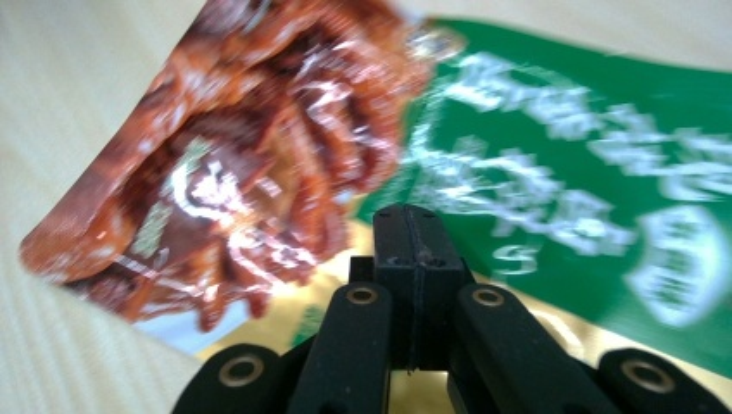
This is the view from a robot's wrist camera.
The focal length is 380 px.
The distance between the lens and the point at (411, 43) is 163 mm.
Along the camera's viewing axis, the point at (389, 237) is 86 mm out.
In this image, the depth of the point at (337, 157) is roughly 144 mm.
Measured point to point, the point at (337, 157) and the point at (437, 187) are 39 mm apart.
Measured from the camera, the point at (437, 187) is 139 mm away.
